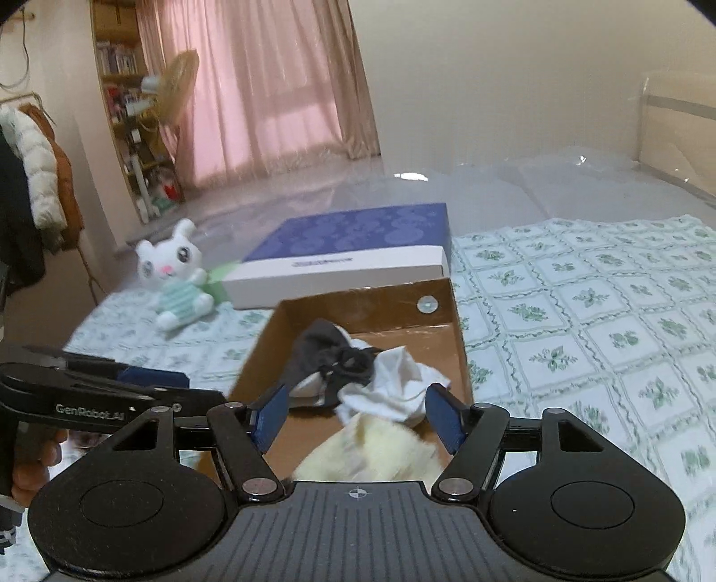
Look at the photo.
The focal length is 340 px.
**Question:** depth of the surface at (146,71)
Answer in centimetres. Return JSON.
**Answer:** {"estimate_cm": 150.1}

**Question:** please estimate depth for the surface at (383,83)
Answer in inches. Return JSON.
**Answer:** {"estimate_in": 40.4}

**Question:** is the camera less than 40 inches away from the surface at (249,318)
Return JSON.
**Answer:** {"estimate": true}

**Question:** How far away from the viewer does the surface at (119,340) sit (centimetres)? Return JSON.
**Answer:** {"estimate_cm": 54.5}

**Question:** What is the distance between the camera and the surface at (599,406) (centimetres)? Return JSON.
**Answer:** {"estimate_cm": 24.5}

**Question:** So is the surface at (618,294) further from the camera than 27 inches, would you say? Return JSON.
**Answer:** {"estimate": false}

